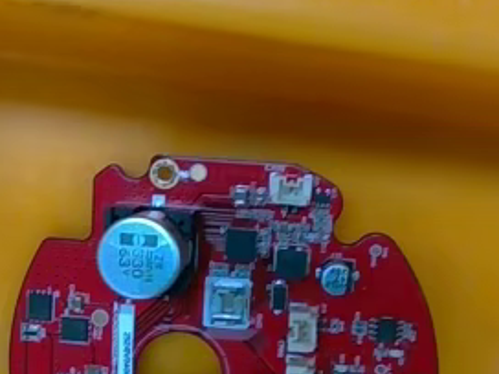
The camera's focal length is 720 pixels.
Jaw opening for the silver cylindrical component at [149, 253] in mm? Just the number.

17

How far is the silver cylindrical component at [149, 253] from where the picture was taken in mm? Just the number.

133

